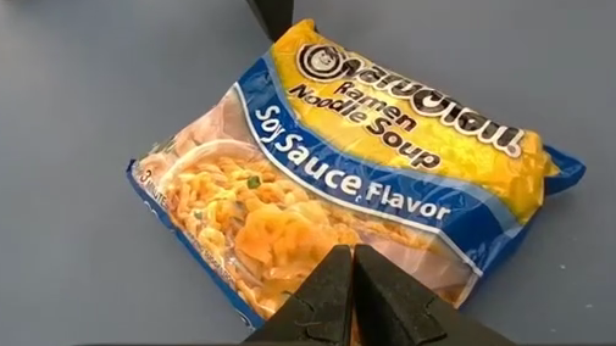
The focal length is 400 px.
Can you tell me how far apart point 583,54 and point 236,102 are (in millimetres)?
148

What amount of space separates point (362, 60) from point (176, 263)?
0.102 m

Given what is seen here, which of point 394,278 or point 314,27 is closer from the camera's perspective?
point 394,278

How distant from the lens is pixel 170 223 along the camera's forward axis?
12.9cm

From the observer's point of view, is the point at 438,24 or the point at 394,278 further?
the point at 438,24

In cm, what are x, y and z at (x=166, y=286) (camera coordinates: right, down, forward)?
(-5.1, 4.1, 14.1)

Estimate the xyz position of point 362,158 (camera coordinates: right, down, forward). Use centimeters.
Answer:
(1.7, -0.4, 12.0)

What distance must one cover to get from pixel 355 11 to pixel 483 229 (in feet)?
0.514

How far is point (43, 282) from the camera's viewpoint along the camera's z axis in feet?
0.503

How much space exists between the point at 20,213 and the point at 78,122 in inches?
2.21

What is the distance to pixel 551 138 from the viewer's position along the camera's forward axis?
146mm

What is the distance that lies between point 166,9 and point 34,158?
0.129 m

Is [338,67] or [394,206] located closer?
[394,206]

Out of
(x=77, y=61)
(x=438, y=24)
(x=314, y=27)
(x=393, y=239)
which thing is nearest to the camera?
(x=393, y=239)

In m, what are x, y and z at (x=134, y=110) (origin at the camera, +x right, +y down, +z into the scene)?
(-0.090, -0.032, 0.208)

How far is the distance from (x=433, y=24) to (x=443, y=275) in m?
0.143

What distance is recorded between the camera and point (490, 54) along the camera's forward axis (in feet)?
0.590

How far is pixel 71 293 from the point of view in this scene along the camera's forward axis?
5.80 inches

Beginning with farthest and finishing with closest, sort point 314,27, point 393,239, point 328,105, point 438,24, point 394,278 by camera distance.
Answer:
point 438,24 > point 314,27 > point 328,105 > point 393,239 > point 394,278

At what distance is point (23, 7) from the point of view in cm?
31.3

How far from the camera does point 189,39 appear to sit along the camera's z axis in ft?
0.782

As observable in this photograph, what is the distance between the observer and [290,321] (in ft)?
0.210

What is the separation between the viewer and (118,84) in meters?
0.225
